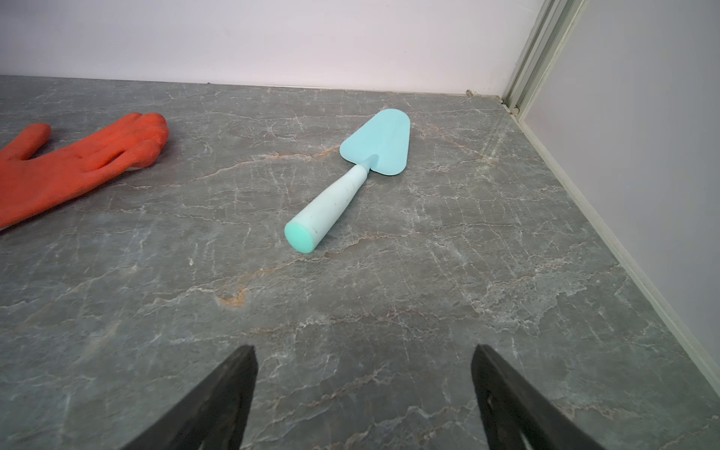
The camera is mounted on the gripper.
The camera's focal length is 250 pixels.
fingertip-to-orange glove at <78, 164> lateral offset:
Left 262 mm
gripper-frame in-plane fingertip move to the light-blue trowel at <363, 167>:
Left 1 mm, up 20 mm
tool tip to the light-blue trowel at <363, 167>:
179 mm
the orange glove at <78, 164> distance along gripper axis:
163 mm
